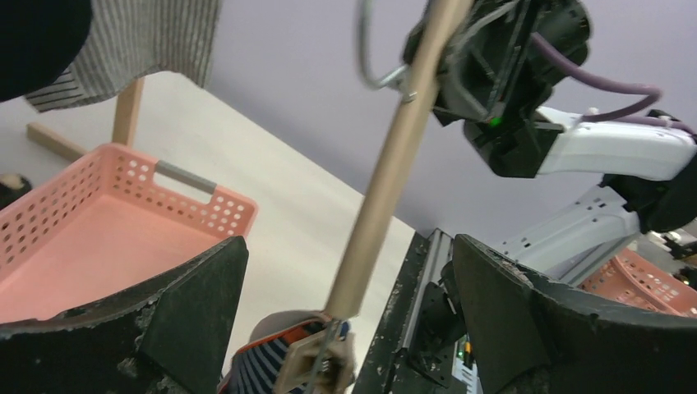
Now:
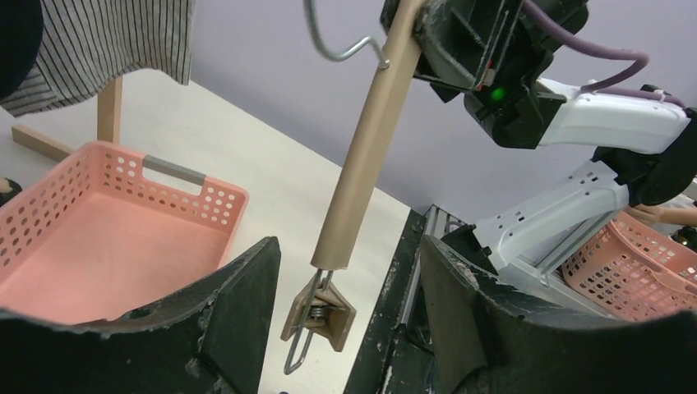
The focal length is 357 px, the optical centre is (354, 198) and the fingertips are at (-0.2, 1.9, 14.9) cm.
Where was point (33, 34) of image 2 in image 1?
[81, 31]
